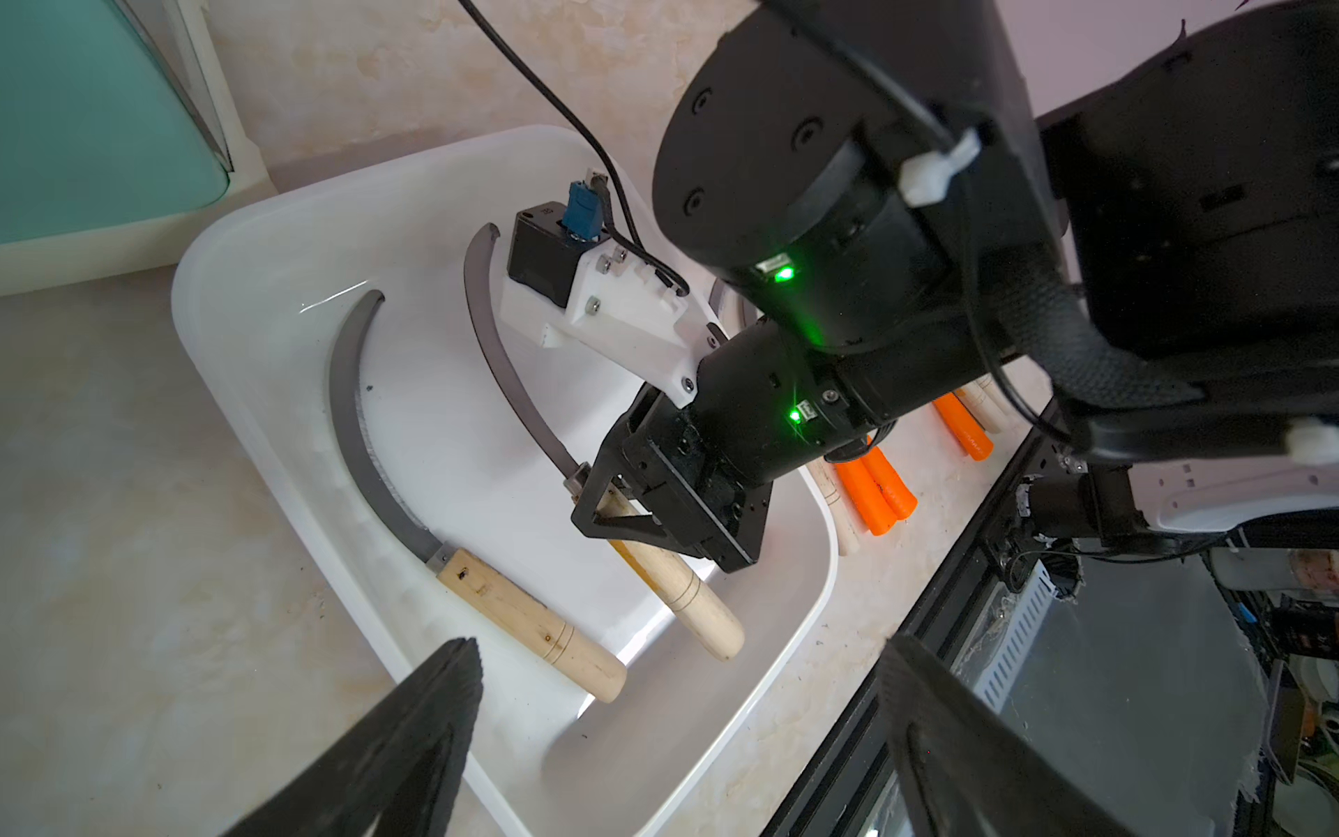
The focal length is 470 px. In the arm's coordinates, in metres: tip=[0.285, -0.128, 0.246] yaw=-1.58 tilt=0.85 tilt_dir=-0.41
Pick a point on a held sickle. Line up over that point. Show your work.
Held sickle: pixel (696, 602)
Going straight down, the gripper lands at: (531, 592)
Error right in the image ≈ 0.078 m
Error up in the image ≈ -0.003 m
Image right, in the arm's axes = (cos(yaw), sin(yaw)) = (cos(-1.58), sin(-1.58)) = (-0.009, -1.000)
Image up, in the arm's axes = (-sin(yaw), cos(yaw)) = (1.000, -0.009)
Move = error right × image right + error up × image up = 0.078 × (-0.009, -1.000) + (-0.003) × (1.000, -0.009) = (-0.004, -0.078) m
Goal = tip + move = (0.285, -0.128) + (-0.004, -0.078) = (0.281, -0.206) m
Length of the move = √((-0.004)² + (-0.078)²) = 0.078 m
Already lined up (within 0.02 m)? 0.078 ≥ 0.02, so no
